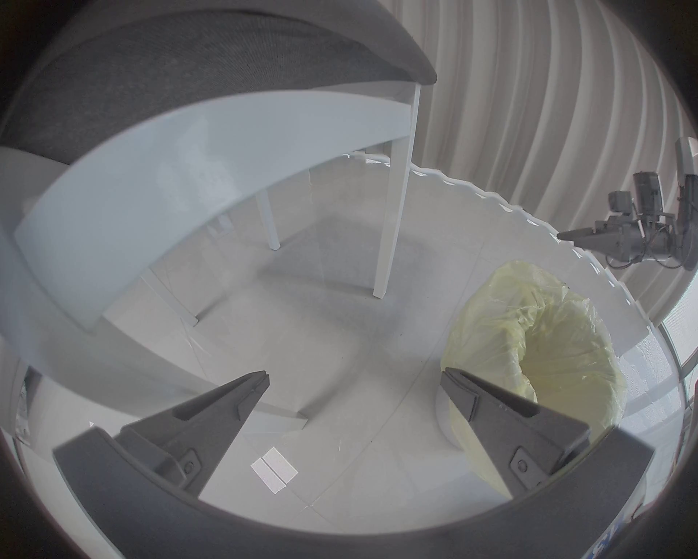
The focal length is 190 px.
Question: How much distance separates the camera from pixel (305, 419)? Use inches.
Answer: 10.7 inches.

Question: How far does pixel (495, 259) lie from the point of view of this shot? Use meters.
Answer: 0.576 meters.

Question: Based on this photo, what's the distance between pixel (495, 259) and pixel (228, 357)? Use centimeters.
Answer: 85.9 centimeters.

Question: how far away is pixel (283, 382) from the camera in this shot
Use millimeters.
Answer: 328 millimeters.

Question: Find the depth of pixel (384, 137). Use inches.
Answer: 5.6 inches.

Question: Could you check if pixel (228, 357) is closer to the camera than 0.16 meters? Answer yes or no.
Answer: No.

